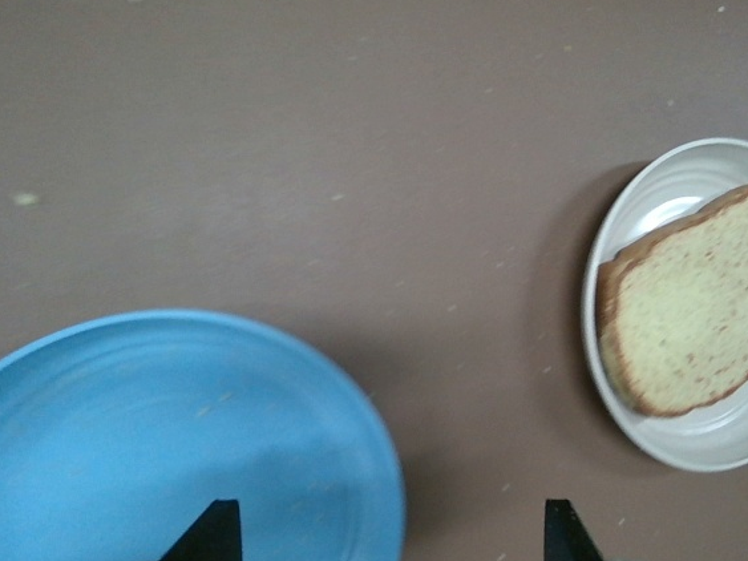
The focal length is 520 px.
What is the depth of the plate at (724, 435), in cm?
31.1
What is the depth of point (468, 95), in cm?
27.1
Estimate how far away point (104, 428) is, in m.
0.219
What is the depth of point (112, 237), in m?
0.224
